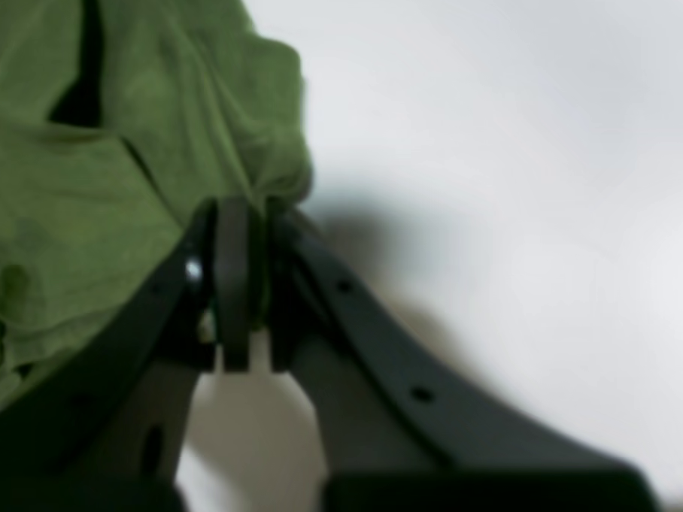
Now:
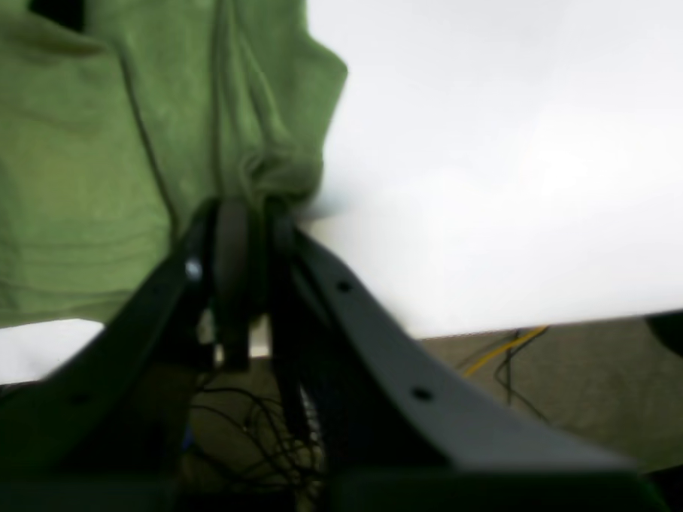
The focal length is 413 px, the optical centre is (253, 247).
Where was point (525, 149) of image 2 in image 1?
out of view
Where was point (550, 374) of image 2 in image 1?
out of view
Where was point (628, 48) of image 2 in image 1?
out of view
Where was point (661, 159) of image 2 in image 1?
out of view
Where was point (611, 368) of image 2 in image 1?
out of view
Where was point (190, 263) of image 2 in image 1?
on the gripper
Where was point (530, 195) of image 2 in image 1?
out of view
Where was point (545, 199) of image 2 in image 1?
out of view
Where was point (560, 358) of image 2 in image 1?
out of view
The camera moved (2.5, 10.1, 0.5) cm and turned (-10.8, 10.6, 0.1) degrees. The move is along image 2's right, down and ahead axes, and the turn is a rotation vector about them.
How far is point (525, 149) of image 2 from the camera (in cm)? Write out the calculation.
In image 1: out of view, so can't triangulate
Estimated depth ≈ 10.5 cm
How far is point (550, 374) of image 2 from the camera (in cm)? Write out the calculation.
In image 1: out of view, so can't triangulate
Estimated depth ≈ 74.1 cm
